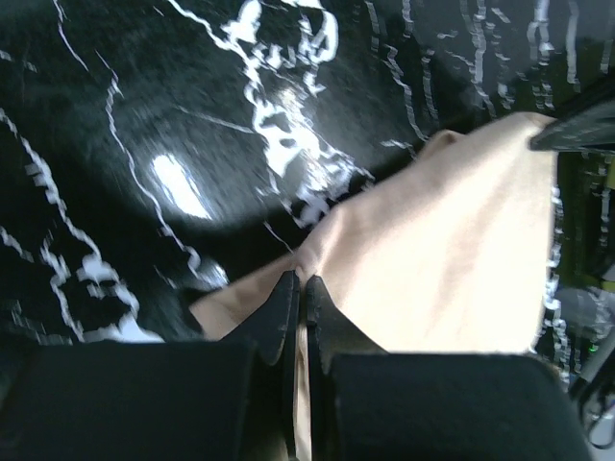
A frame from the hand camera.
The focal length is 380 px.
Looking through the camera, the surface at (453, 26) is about 20.9 cm away.
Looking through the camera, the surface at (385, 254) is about 18.6 cm away.
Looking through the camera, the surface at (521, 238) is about 25.5 cm away.
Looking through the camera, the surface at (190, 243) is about 15.5 cm away.
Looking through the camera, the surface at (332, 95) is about 17.6 cm away.
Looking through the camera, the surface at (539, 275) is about 27.7 cm away.
